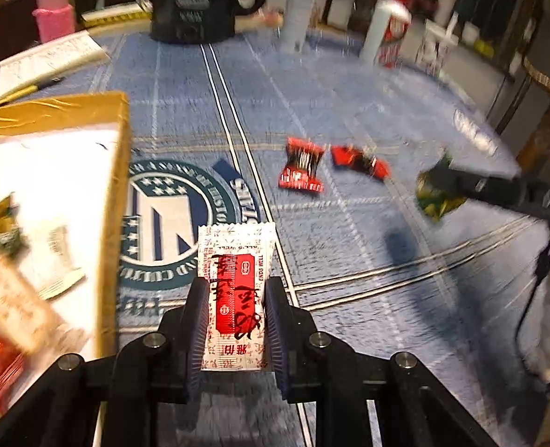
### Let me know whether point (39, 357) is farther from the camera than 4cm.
yep

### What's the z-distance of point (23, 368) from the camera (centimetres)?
It's roughly 9.5cm from the lens.

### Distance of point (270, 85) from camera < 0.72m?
yep

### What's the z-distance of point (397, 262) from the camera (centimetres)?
22.6cm.

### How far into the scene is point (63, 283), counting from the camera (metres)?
Approximately 0.144m.

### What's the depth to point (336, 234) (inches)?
Around 8.9in.

